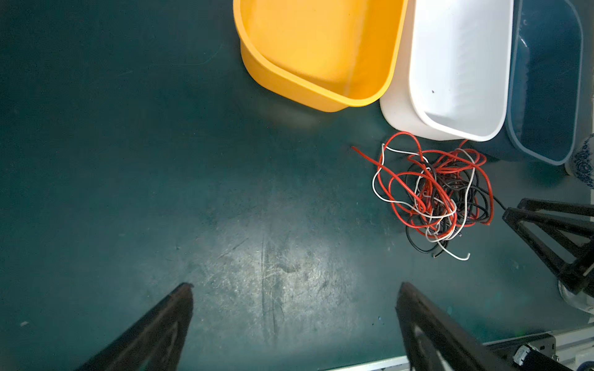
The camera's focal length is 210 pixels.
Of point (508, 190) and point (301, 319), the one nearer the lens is point (301, 319).
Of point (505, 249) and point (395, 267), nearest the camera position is point (395, 267).
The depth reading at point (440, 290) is 319mm.
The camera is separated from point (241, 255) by 230mm.
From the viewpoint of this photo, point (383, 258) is 288mm away.
